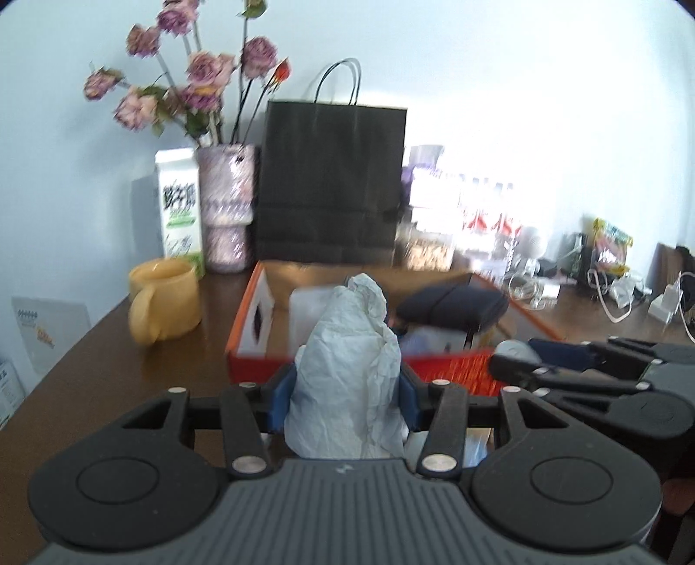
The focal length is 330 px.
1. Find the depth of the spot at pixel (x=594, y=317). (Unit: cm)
52.5 centimetres.
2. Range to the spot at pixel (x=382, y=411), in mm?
118 millimetres.
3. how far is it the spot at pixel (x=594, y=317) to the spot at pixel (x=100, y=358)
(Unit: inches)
33.1 inches.
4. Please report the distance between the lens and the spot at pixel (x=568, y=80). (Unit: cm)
57.0 centimetres.
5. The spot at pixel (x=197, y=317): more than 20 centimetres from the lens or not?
Yep.
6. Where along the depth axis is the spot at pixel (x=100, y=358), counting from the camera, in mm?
303 millimetres.
